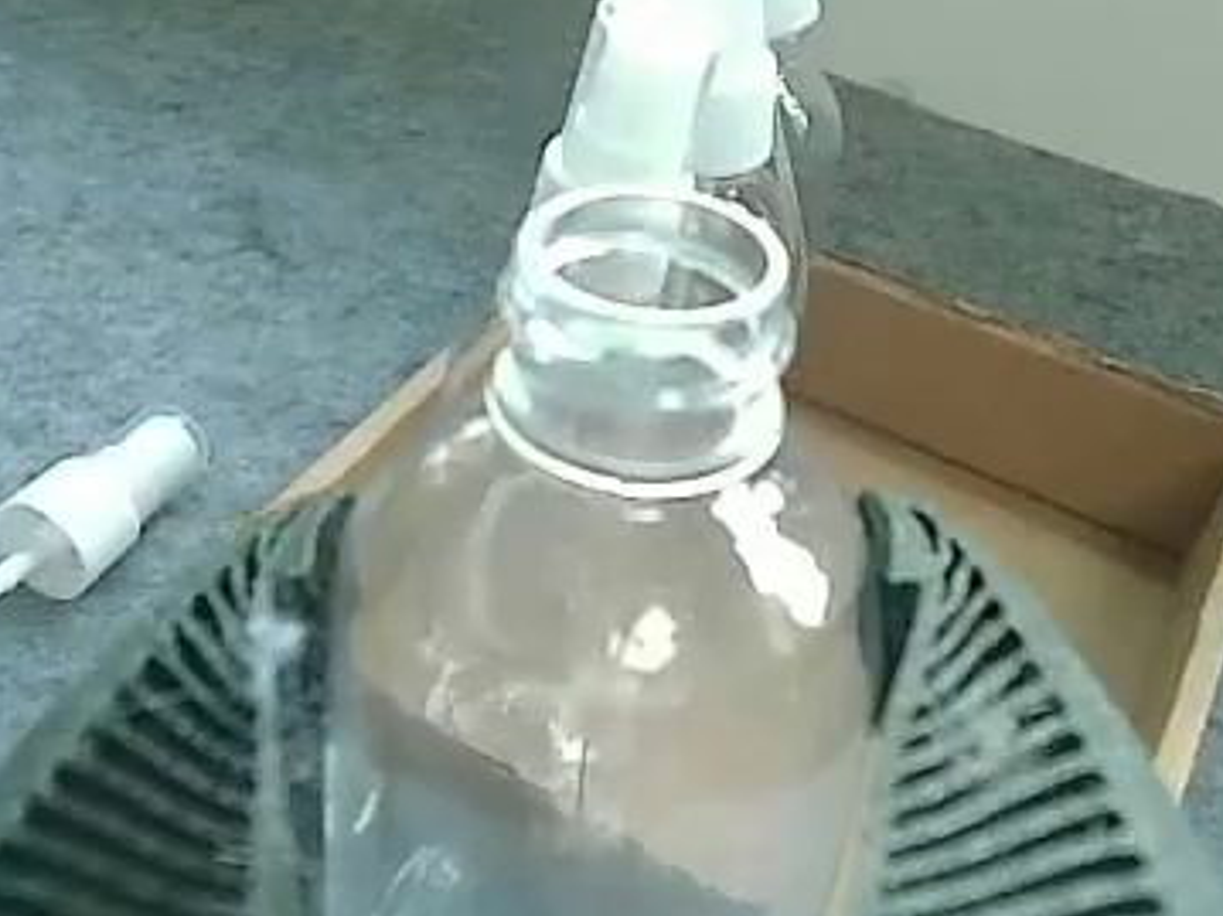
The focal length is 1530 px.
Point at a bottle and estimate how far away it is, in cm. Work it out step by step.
Location: (604, 682)
Opposite edges: (335, 615), (860, 636)
Span in the image = sqrt((860 - 335)^2 + (636 - 615)^2) = 525 px
Real span: about 3.7 cm
Depth = focal length * real span / span in the image = 1530 * 3.7 / 525 = 10.8 cm
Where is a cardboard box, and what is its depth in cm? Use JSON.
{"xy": [1119, 485], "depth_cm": 33.6}
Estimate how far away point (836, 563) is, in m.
0.112
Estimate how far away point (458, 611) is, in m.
0.106
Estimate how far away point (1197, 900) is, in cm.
8.2
